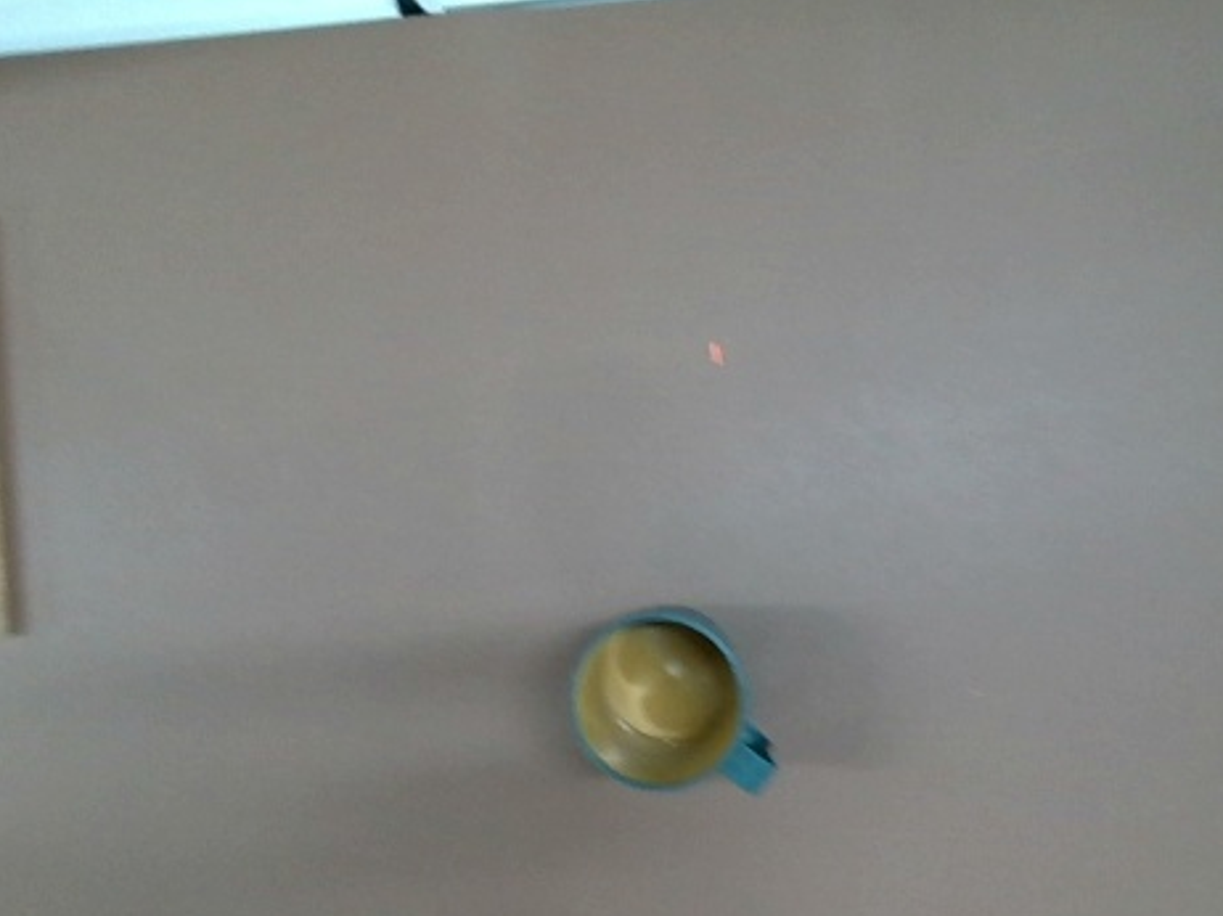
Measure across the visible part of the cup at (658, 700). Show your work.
Actual size ≈ 9.5 cm
Opposite edges: (573, 700), (750, 700)
Size in the image = 750 − 573 = 177 px
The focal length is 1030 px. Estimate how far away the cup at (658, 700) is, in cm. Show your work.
Depth = focal length × actual size / size in the image = 1030 × 9.5 / 177 = 55.3 cm
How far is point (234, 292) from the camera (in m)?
0.566
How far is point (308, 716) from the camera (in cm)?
57.4
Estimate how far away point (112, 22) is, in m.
0.562
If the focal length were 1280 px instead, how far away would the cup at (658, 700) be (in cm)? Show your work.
Depth = focal length × actual size / size in the image = 1280 × 9.5 / 177 = 68.7 cm
